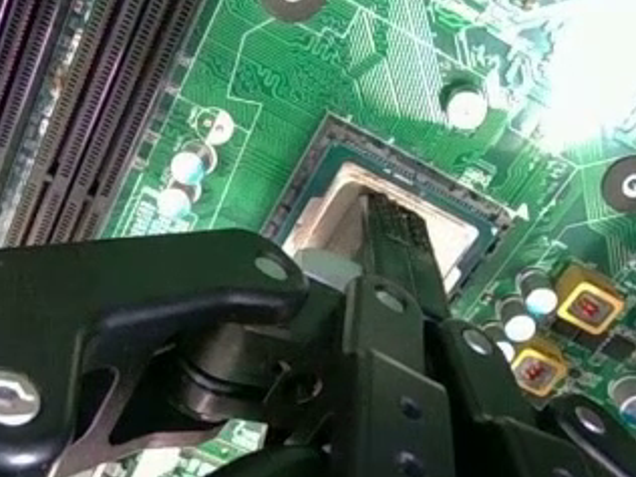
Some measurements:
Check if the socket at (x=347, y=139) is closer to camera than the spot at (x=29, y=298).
No.
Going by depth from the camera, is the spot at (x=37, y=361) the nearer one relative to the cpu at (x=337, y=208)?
Yes.
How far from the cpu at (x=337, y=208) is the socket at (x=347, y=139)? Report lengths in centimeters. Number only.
1.3
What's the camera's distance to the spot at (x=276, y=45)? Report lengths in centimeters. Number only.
14.7
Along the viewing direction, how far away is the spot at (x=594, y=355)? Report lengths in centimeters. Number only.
17.4
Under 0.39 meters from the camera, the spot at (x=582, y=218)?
Yes.
